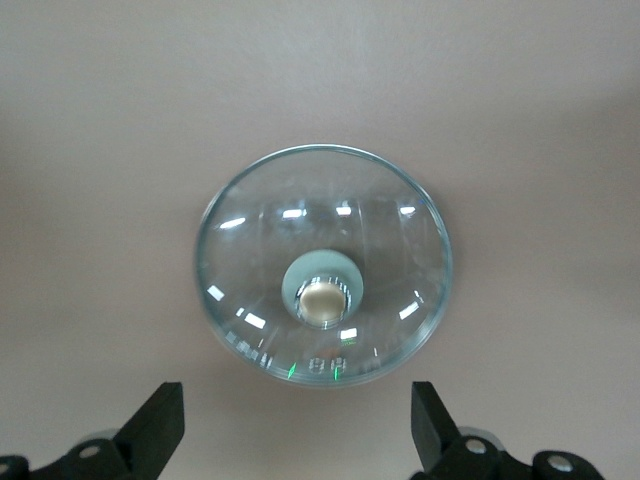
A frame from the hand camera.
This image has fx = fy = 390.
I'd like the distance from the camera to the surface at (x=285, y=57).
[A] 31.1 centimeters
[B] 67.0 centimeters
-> A
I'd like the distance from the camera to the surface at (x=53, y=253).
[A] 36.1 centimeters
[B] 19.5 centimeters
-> A
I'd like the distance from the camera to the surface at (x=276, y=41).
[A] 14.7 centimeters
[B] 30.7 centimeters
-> B
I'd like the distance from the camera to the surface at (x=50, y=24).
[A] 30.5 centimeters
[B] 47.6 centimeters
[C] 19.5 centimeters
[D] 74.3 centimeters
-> A
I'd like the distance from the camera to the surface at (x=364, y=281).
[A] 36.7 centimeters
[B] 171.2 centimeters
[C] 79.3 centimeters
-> A
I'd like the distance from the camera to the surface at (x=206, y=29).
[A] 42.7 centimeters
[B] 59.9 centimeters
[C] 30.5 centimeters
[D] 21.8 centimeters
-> C
